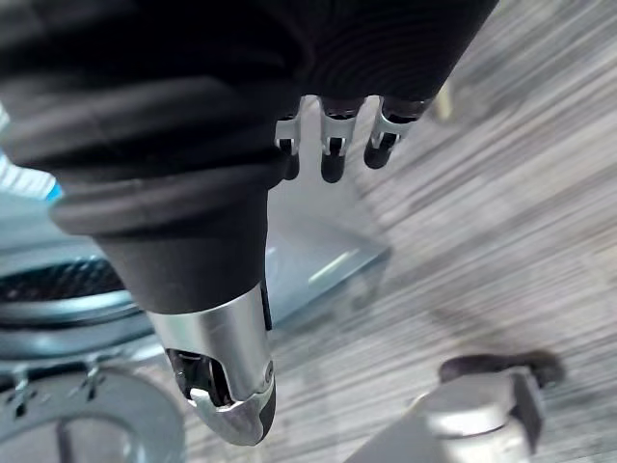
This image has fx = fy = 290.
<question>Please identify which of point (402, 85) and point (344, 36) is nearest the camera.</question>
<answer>point (344, 36)</answer>
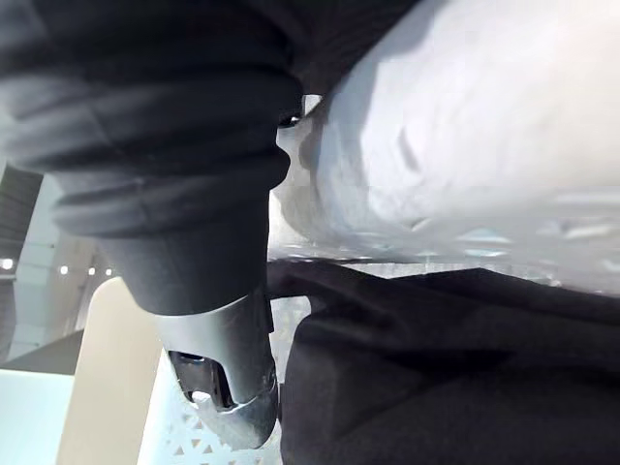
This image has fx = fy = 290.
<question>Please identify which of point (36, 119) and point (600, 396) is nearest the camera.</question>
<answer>point (36, 119)</answer>
